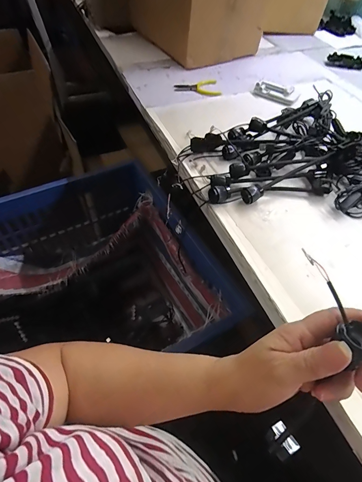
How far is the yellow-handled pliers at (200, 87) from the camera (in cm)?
77.9
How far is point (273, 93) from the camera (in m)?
0.741
